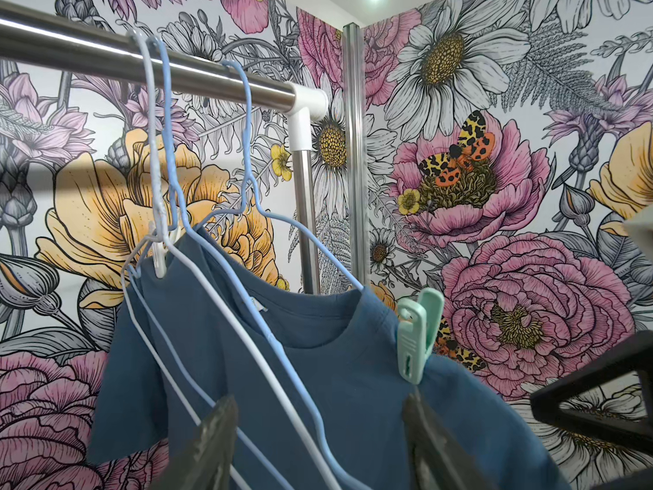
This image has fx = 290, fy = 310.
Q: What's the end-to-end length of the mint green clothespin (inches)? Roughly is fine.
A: 2 inches
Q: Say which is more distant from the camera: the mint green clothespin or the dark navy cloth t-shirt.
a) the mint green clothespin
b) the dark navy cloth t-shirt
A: b)
